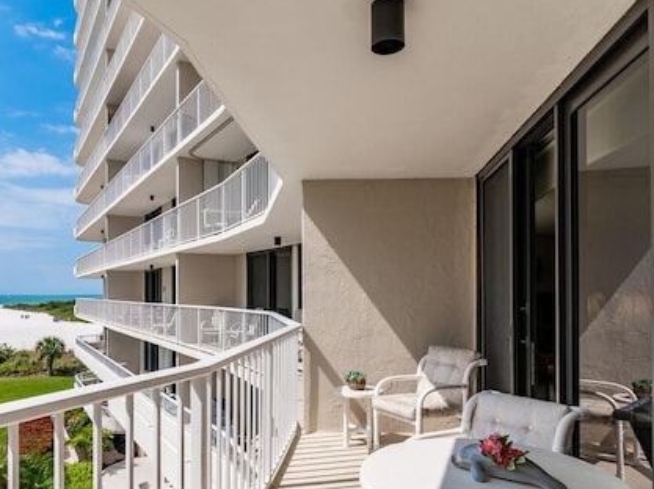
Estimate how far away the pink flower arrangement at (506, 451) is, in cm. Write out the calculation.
Endpoints: (485, 437), (519, 466)
Real span ≈ 16.3 cm
Span in the image = √((519 - 485)² + (466 - 437)²) = 45 px
Focal length ≈ 470 px
Depth = focal length × real span / span in the image = 470 × 16.3 / 45 = 170.2 cm
